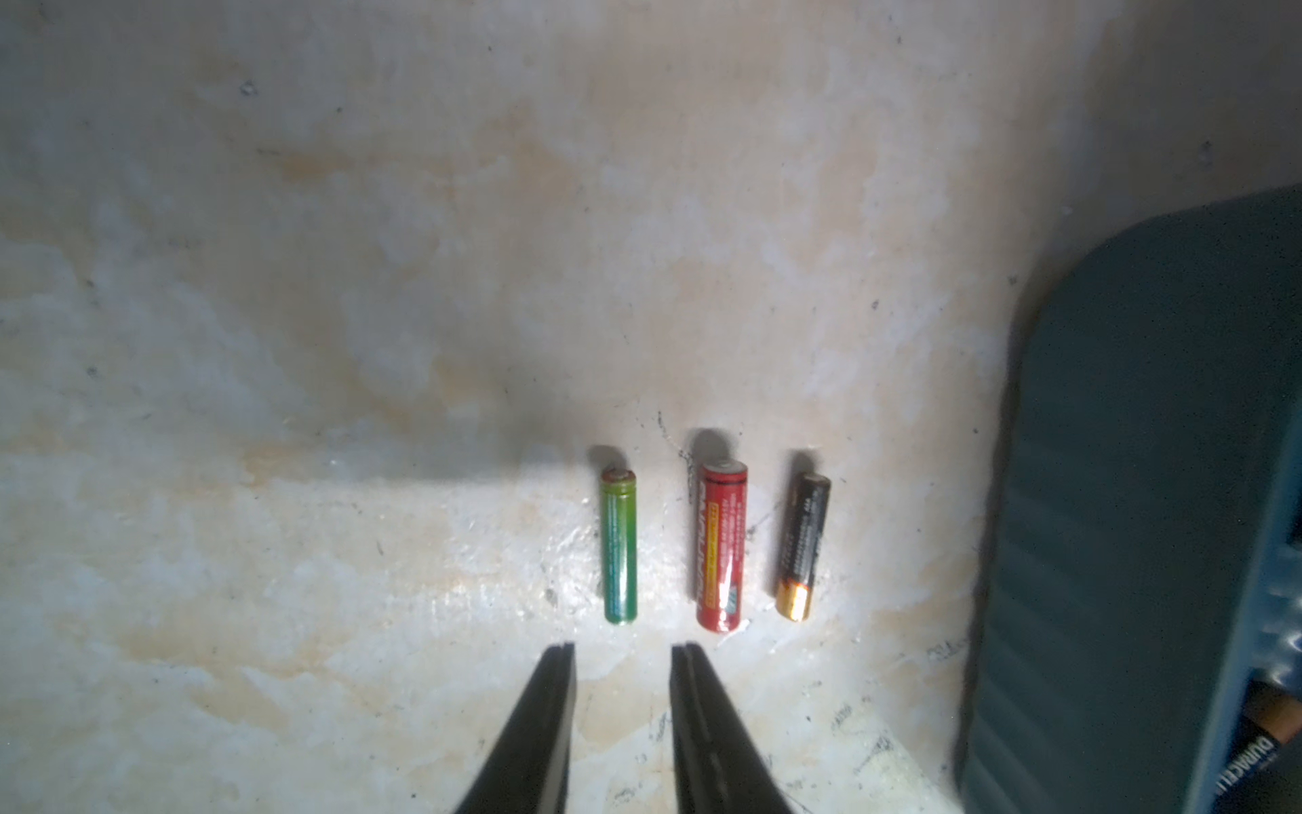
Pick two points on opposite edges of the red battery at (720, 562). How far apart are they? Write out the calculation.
True size ≈ 4.9 cm
Opposite edges: (720, 632), (722, 460)
Size in pixels = √((722 - 720)² + (632 - 460)²) = 172 px
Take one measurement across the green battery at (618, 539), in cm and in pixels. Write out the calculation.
True size ≈ 4.5 cm
Opposite edges: (618, 466), (619, 623)
Size in pixels = √((619 - 618)² + (623 - 466)²) = 157 px
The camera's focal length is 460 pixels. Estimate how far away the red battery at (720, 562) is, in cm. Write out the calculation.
Depth = focal length × true size / size in pixels = 460 × 4.9 / 172 = 13.1 cm
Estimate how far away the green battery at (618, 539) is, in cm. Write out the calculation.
Depth = focal length × true size / size in pixels = 460 × 4.5 / 157 = 13.2 cm
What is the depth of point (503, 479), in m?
0.13
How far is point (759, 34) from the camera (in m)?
0.12
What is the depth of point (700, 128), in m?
0.12
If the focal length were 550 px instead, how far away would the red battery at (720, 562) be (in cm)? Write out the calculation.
Depth = focal length × true size / size in pixels = 550 × 4.9 / 172 = 15.7 cm
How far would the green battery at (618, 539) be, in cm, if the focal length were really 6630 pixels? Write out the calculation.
Depth = focal length × true size / size in pixels = 6630 × 4.5 / 157 = 190.0 cm
